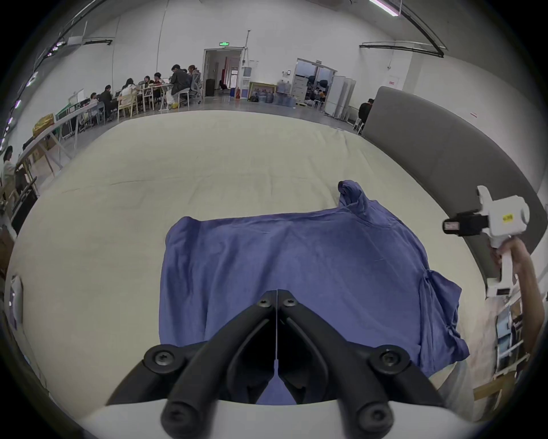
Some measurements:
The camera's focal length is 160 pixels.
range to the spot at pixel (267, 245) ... 0.25 m
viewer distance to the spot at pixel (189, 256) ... 0.21 m
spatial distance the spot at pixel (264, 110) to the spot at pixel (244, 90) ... 2.08 m
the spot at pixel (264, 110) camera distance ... 3.88 m
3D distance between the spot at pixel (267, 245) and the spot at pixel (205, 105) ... 5.11 m
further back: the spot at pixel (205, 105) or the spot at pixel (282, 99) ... the spot at pixel (282, 99)
